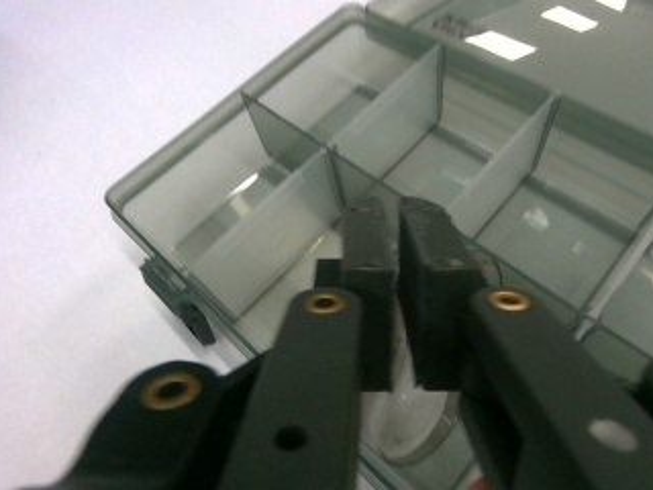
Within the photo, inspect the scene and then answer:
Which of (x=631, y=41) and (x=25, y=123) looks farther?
(x=25, y=123)

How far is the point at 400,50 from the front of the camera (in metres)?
0.184

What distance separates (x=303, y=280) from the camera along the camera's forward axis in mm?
175

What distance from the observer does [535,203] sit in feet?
0.564

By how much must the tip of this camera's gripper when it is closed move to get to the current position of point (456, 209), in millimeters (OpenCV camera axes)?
(23, -17, 23)

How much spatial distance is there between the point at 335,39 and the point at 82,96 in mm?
154

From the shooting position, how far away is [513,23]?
8.91 inches

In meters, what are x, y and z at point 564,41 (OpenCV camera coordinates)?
(0.119, -0.102, 0.213)

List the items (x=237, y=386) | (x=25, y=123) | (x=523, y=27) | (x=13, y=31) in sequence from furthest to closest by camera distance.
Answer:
(x=13, y=31) > (x=25, y=123) > (x=523, y=27) > (x=237, y=386)

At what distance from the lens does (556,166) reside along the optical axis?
7.02 inches

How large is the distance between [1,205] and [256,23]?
165 mm

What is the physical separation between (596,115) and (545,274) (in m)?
0.057

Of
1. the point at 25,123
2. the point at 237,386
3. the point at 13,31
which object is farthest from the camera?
the point at 13,31

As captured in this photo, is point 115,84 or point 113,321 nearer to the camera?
point 113,321

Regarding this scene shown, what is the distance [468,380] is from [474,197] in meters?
0.080

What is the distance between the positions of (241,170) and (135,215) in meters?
0.050

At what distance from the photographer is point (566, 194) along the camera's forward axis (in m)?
0.171

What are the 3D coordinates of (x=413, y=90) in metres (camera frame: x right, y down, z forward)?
(0.034, -0.060, 0.170)

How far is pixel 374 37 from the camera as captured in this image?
19.1 centimetres

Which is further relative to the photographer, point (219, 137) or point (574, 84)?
point (574, 84)

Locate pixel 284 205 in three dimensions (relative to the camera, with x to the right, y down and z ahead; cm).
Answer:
(-1.4, -1.3, 15.2)

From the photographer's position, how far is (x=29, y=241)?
0.210 m

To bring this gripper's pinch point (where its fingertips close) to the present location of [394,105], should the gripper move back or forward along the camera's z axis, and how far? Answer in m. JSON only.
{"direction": "forward", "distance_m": 0.055}

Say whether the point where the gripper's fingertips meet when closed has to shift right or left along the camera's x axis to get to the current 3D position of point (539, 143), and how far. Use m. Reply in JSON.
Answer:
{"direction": "right", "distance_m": 0.064}

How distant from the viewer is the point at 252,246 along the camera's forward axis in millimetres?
152

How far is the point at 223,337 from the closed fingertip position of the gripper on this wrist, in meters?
0.085

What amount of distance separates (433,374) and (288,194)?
0.087 metres
